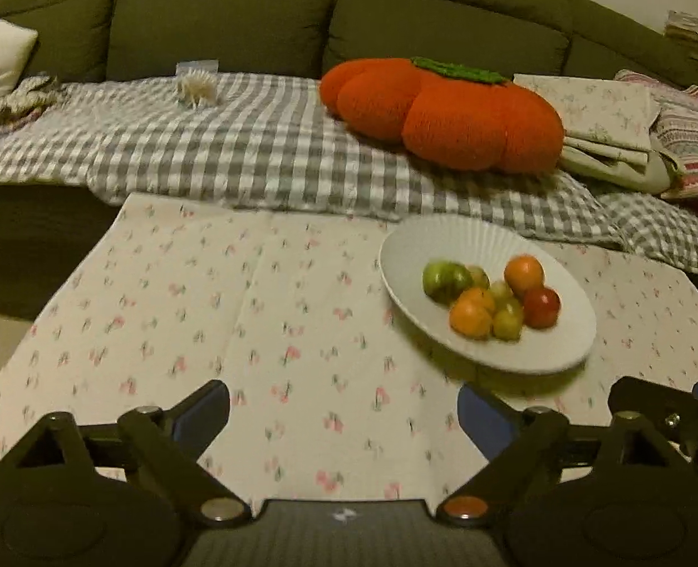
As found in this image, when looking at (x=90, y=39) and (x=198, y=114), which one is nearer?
(x=198, y=114)

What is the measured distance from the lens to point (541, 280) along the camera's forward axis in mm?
362

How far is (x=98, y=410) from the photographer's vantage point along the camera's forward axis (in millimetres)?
244

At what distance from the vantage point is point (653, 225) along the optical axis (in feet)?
1.714

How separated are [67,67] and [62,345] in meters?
0.949

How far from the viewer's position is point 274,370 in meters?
0.299

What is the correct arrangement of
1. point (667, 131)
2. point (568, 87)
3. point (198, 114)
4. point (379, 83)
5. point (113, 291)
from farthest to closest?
point (568, 87) → point (667, 131) → point (198, 114) → point (379, 83) → point (113, 291)

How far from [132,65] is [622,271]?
1.118m

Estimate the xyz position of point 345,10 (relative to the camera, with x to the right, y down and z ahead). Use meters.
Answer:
(-0.007, -0.649, 0.830)

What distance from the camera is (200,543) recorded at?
0.049 m

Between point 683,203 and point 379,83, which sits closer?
point 379,83

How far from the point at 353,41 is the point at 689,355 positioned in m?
0.900

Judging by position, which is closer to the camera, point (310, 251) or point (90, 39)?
point (310, 251)

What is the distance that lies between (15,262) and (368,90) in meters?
0.633

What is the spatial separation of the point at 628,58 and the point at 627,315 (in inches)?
34.61

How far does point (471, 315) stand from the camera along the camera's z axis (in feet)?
1.007

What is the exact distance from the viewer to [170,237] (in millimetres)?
417

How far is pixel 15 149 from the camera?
472 millimetres

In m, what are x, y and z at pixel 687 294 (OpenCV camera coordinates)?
(0.475, 0.014, 0.436)

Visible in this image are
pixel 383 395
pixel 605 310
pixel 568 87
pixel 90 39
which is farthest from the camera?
pixel 90 39

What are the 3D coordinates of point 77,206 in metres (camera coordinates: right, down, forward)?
(-0.369, -0.107, 0.469)

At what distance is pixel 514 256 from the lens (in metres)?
0.413

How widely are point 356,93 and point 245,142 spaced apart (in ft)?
0.498
